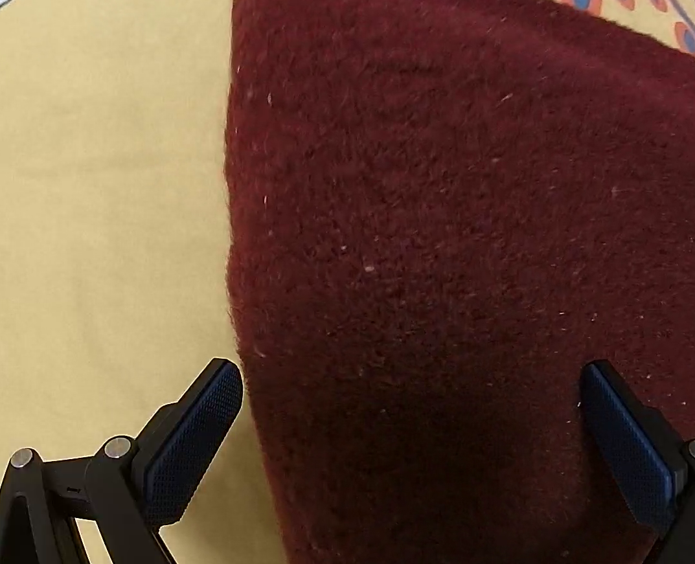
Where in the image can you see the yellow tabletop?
[48, 199]

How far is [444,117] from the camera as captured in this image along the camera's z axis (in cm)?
12.8

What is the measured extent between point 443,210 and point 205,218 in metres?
0.081

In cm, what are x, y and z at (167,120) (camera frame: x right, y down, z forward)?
(-7.4, -6.1, 13.8)

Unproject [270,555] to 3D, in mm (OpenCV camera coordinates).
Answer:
(-31, 97, 115)

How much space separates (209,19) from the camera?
0.482 feet

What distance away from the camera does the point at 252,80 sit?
13.4 cm

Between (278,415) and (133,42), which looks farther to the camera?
(133,42)

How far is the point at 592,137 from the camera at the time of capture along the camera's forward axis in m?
0.132

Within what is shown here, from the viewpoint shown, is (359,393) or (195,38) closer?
(359,393)

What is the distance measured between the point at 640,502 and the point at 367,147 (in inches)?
5.09

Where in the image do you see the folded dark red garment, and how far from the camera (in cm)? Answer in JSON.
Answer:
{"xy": [469, 231], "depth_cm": 12.3}

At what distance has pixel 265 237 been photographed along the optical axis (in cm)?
12.5

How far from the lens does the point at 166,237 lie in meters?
0.131

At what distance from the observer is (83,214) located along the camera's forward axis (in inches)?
5.09

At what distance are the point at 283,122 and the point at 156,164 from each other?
52 mm

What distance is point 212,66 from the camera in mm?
143

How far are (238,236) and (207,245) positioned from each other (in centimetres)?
1.2
